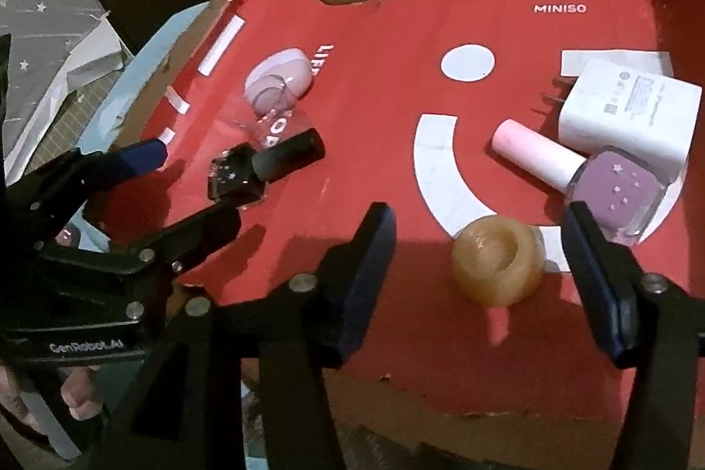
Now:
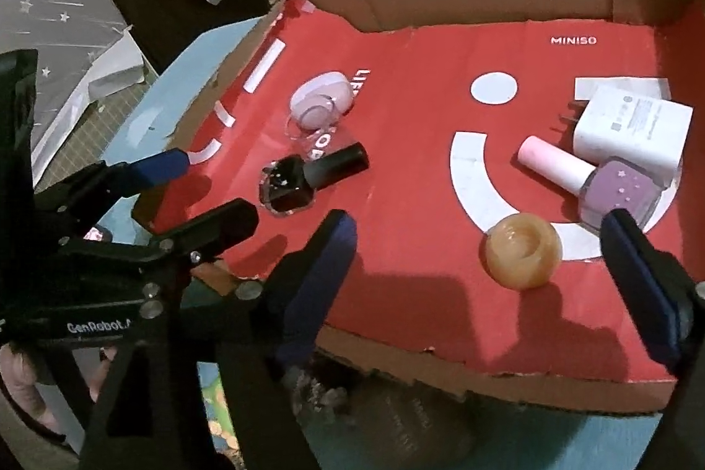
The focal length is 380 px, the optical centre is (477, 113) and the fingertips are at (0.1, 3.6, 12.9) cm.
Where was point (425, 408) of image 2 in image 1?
[383, 450]
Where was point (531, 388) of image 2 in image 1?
[502, 436]
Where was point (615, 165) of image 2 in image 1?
[610, 156]
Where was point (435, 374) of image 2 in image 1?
[388, 415]
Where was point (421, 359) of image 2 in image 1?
[375, 391]
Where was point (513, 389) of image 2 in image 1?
[480, 438]
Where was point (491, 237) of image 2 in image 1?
[457, 243]
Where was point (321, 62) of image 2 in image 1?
[281, 38]
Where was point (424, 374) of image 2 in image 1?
[375, 415]
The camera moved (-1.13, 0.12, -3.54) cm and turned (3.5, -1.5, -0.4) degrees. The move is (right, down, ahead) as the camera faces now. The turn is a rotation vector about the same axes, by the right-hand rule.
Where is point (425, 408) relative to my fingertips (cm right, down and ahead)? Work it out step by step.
In image 1: (383, 450)
Lens distortion: too large to triangulate
Depth ~ 12.2 cm
Right of the camera ~ -2.1 cm
Down from the camera ~ 12.3 cm
From the fingertips = (right, down, depth) - fingertips = (-2.1, 12.3, 12.2) - (0.1, 3.6, 12.9) = (-2.2, 8.7, -0.7) cm
Between the fingers? no
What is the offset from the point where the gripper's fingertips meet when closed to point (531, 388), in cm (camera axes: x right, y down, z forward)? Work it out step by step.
In image 1: (502, 436)
Lens distortion: too large to triangulate
Depth ~ 11.3 cm
Right of the camera ~ 2.0 cm
Down from the camera ~ 10.2 cm
From the fingertips = (right, down, depth) - fingertips = (2.0, 10.2, 11.3) - (0.1, 3.6, 12.9) = (1.9, 6.6, -1.6) cm
Between the fingers? no
